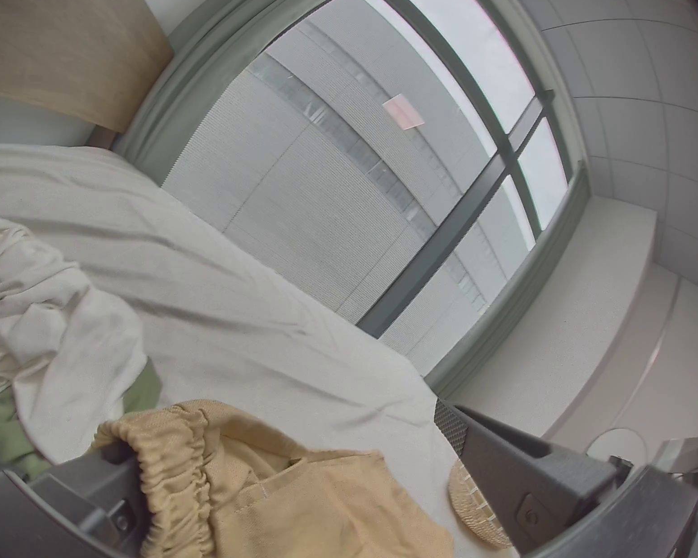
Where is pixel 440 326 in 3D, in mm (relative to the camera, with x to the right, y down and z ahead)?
(651, 329, 1585)

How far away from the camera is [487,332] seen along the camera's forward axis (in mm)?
1635

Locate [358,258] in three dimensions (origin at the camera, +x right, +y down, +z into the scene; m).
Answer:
(0.056, -0.116, 1.302)

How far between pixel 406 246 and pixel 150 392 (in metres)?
1.392

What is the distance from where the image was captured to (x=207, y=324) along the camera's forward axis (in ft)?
1.089

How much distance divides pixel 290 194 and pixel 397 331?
40.04 inches

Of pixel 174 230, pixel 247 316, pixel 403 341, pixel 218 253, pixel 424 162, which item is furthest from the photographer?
pixel 403 341

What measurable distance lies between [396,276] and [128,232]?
1.339 m

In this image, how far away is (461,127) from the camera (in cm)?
129.3

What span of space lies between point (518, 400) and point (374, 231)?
1641 mm

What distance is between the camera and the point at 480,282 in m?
1.594

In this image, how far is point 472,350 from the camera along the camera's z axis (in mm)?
1633

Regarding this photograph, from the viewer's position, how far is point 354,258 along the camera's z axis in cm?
129.2

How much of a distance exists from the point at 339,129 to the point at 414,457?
1300 millimetres

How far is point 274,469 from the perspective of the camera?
0.625 ft

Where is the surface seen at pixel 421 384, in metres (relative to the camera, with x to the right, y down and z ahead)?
(0.406, 0.570, 1.194)

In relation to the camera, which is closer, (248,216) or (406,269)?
(248,216)

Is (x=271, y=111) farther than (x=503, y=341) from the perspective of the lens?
No

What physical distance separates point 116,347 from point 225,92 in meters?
1.155

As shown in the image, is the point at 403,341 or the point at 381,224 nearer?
the point at 381,224

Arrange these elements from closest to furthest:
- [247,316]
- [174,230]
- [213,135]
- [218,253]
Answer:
1. [247,316]
2. [174,230]
3. [218,253]
4. [213,135]

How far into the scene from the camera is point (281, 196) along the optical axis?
3.379 ft

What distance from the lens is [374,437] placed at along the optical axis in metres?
0.419
